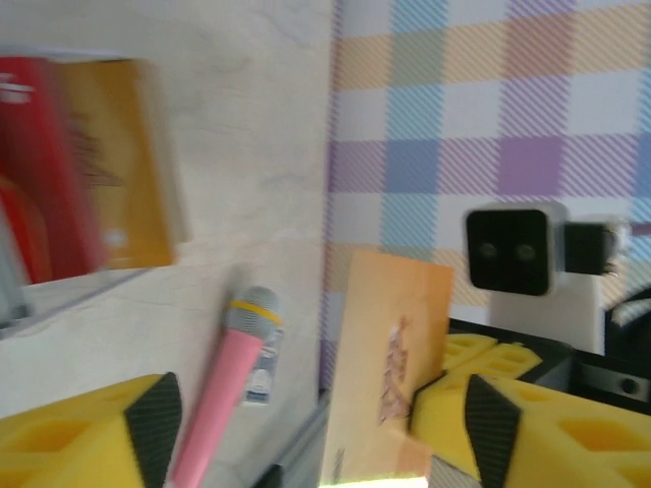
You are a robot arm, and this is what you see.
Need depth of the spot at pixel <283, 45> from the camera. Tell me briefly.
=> Approximately 46.0 centimeters.
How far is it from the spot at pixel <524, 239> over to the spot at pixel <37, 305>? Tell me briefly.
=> About 24.9 centimeters apart.
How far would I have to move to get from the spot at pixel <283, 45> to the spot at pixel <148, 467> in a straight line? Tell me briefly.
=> I'd say 47.2 centimeters.
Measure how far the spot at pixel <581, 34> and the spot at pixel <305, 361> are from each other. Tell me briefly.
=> Roughly 61.9 centimeters in a straight line.
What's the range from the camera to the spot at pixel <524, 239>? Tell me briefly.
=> Somewhere near 18.1 centimeters.
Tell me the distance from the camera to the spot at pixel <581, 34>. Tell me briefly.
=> About 56.8 centimeters from the camera.
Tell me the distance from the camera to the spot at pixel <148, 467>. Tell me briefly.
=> Its depth is about 7.7 centimeters.
